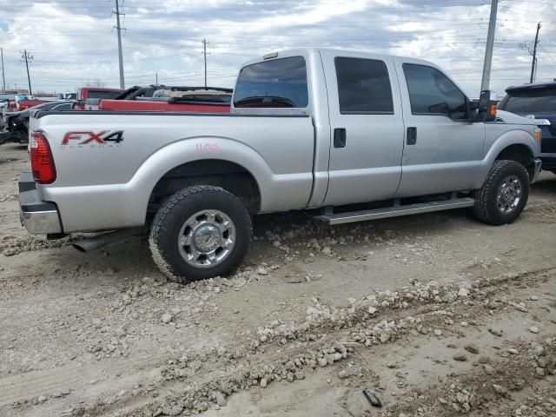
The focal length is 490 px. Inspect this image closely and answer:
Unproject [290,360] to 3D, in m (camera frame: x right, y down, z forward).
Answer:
(0.08, 0.95, 3.07)

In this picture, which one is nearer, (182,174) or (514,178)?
(182,174)

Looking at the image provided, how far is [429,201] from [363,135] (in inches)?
66.7

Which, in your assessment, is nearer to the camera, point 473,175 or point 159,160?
point 159,160

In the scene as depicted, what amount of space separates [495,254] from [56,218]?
4223mm

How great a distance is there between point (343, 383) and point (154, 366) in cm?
116

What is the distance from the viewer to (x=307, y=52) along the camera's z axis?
4758 millimetres

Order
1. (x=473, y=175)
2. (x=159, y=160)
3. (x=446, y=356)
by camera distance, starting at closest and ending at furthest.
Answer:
(x=446, y=356), (x=159, y=160), (x=473, y=175)

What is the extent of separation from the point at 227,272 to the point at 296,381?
1.58m

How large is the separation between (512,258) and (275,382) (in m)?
3.30

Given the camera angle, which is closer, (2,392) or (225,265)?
(2,392)

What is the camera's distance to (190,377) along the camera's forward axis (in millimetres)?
2904

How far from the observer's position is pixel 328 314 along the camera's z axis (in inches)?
144

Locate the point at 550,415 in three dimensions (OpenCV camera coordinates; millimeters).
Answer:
(1452, 1104, 2611)

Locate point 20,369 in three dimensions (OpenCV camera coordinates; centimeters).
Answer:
(-156, 98, 296)

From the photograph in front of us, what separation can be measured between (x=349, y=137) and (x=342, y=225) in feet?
5.13

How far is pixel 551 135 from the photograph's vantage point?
807cm

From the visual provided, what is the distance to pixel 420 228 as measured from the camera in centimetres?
603

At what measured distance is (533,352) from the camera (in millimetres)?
3225

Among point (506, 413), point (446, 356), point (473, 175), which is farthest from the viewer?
point (473, 175)

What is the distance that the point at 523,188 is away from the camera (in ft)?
20.6

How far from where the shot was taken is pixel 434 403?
106 inches

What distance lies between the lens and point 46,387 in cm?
279
